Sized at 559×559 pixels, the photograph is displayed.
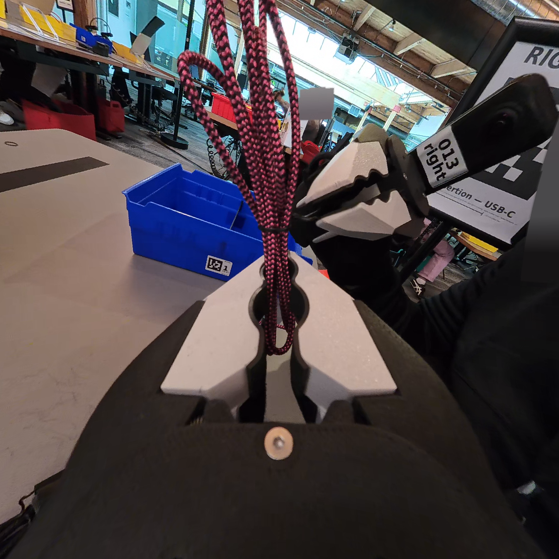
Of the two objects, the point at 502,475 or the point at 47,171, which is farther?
the point at 47,171

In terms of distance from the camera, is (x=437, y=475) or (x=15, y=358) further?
(x=15, y=358)

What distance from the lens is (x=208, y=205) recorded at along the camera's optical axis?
0.515 m

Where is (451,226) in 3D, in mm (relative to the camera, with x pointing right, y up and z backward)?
(375, 118, -513)

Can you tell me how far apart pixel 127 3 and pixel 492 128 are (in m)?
6.881

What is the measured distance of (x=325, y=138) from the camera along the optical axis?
2.727 meters

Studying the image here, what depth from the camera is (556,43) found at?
1.182ft

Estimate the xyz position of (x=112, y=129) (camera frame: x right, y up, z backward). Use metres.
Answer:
(-1.957, 1.774, -2.772)

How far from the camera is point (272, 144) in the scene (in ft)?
0.298

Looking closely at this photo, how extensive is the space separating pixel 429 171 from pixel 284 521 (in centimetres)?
25.4

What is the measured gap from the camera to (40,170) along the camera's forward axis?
1.506 ft

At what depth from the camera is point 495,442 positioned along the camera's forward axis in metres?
0.226

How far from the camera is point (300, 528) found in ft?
0.128

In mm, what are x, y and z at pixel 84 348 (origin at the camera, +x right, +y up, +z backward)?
(-202, -71, -246)

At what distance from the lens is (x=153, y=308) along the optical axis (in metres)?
0.314

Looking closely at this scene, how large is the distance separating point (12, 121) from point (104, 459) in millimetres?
3261

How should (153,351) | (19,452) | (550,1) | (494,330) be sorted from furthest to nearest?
1. (550,1)
2. (494,330)
3. (19,452)
4. (153,351)

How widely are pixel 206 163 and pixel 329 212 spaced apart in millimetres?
3720

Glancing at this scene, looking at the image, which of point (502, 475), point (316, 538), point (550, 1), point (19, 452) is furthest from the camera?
point (550, 1)

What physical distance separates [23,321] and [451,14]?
4.881 m

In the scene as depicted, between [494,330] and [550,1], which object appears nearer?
[494,330]

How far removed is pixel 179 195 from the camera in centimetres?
50.3

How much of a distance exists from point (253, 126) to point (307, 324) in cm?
7.8
